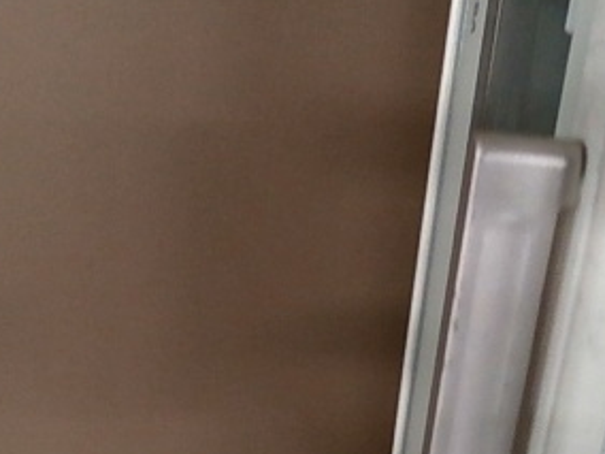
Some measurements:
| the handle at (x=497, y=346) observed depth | 21.1 centimetres |
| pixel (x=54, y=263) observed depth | 39.3 centimetres |
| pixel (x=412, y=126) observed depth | 38.9 centimetres |
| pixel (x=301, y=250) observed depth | 40.2 centimetres |
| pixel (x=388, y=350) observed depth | 42.1 centimetres |
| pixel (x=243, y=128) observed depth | 38.3 centimetres |
